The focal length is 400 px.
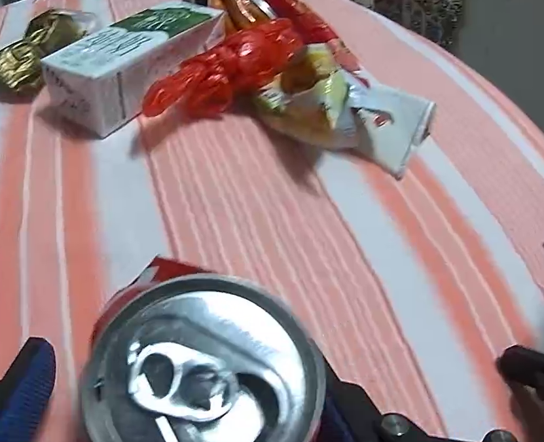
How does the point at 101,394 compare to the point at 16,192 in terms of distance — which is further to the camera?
the point at 16,192

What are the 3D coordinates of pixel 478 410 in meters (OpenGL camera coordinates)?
(0.093, -0.076, -0.142)

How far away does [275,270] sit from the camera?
6.55 inches

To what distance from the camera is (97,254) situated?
0.15 metres

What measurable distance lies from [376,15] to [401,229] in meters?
0.31

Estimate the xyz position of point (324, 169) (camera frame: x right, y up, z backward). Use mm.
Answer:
(29, 27, -215)

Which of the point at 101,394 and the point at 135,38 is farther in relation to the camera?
the point at 135,38

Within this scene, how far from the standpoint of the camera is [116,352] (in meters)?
0.08

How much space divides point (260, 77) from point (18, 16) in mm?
275

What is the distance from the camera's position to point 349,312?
0.16 m

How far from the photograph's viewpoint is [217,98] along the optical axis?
0.702 ft

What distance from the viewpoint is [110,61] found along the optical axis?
18.1 cm

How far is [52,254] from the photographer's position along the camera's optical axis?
0.15m

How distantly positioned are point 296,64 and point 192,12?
0.275ft

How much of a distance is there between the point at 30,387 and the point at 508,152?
0.32 meters

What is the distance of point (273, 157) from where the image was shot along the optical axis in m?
0.21

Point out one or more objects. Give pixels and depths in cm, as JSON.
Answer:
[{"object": "white-and-green milk carton", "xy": [127, 67], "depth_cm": 18.8}, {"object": "crushed red aluminium drink can", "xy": [203, 430], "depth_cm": 7.4}]

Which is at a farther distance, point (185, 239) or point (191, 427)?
point (185, 239)
